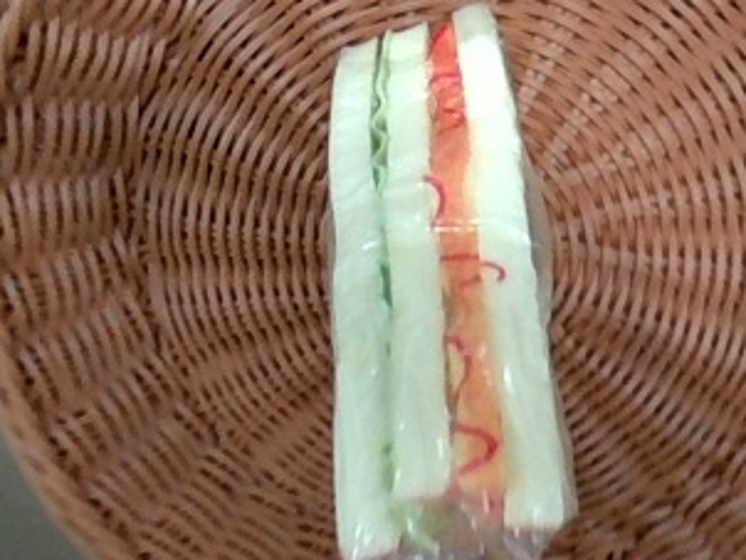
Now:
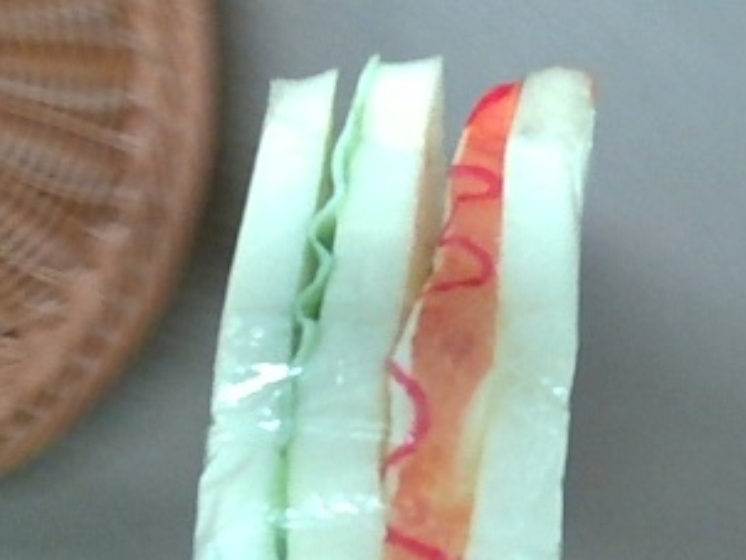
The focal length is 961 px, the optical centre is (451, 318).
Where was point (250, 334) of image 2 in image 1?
moved
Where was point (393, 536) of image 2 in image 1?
moved
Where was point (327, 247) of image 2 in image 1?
moved
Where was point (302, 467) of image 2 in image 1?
moved
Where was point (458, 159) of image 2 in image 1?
moved
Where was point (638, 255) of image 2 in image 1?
out of view
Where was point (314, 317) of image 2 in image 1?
moved
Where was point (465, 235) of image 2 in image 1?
moved
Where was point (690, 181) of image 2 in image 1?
out of view
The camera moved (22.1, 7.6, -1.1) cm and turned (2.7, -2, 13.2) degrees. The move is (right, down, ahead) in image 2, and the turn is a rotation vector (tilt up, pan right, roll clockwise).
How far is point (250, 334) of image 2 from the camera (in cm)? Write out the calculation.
In image 1: it moved, so can't triangulate
Estimated depth ≈ 12.1 cm
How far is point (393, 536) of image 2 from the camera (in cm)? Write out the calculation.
In image 1: it moved, so can't triangulate
Estimated depth ≈ 11.0 cm
